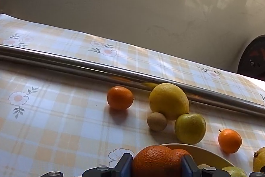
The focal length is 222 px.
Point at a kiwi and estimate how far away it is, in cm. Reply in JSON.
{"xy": [156, 121], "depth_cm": 31.6}
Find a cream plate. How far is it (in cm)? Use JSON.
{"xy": [210, 155], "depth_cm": 28.9}
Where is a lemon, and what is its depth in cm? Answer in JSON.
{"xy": [168, 100], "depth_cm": 32.5}
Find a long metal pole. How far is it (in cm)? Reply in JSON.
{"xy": [100, 67], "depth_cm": 35.9}
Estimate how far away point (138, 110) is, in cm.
35.0
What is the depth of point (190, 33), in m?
1.511
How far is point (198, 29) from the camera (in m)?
1.496
